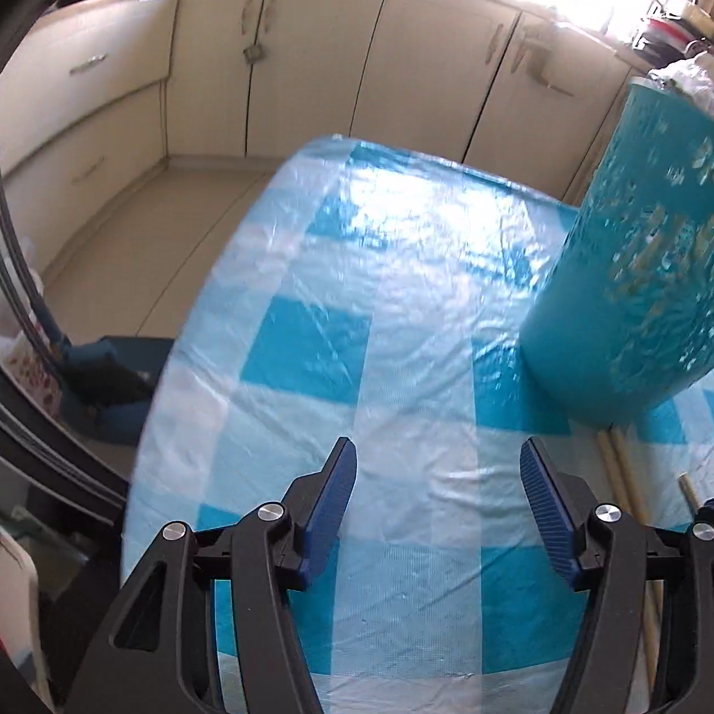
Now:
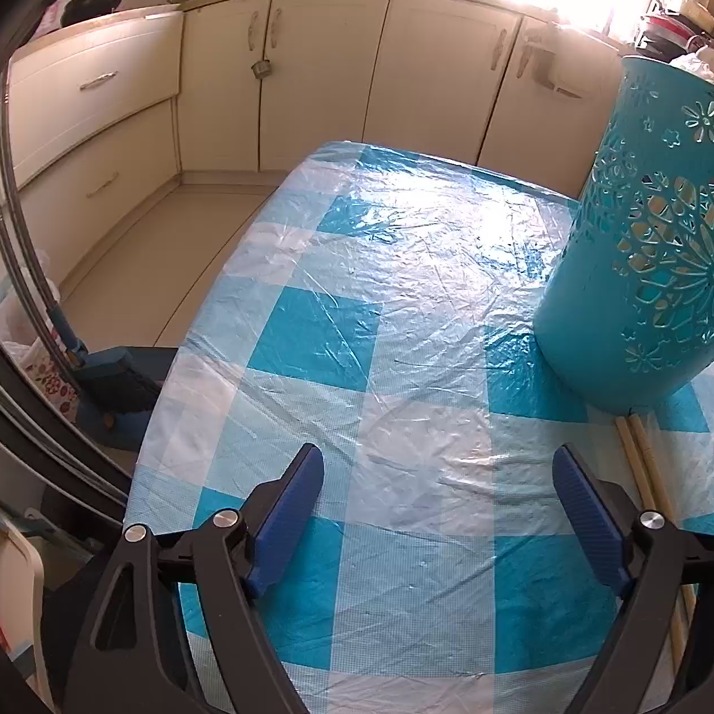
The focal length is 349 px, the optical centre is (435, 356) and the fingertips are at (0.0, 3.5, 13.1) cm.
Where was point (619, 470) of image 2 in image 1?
[597, 481]
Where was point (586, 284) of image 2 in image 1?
[575, 305]
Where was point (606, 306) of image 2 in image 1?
[593, 327]
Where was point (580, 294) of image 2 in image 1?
[569, 313]
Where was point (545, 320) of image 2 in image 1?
[532, 333]
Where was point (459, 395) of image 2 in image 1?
[447, 409]
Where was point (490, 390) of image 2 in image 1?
[477, 404]
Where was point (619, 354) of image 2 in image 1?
[604, 373]
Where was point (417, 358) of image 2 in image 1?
[407, 372]
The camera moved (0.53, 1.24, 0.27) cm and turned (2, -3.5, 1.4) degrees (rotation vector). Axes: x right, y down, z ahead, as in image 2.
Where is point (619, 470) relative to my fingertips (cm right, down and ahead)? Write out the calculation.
Same point in image 1: (597, 481)
Lens distortion: large, but it mostly cancels out here
With the camera's turn undone = (597, 481) rotated by (-2, 3.5, -1.4) degrees = (629, 495)
Disparity in y = 495 - 470 = 25 px
Pixels from centre = 495 - 356 = 139 px
Depth = (focal length * move down - pixels from centre * move ahead) / disparity = (349 * 1.24 - 139 * 0.27) / 25 = (432.76 - 37.53) / 25 = 395.23 / 25 = 15.8 cm
Right of the camera: about 9.7 cm
Down from the camera: about 6.0 cm
Offset = (right, down, depth) - fingertips = (9.7, 6.0, 15.8) - (0.0, 3.5, 13.1) = (9.7, 2.5, 2.7) cm
Between the fingers? no
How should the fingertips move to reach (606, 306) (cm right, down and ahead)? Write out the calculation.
Same point in image 1: (593, 327)
Lens distortion: too large to triangulate
Estimated depth: about 13.8 cm
Right of the camera: about 7.5 cm
Down from the camera: about -2.2 cm
Offset = (right, down, depth) - fingertips = (7.5, -2.2, 13.8) - (0.0, 3.5, 13.1) = (7.5, -5.7, 0.7) cm
Between the fingers? no
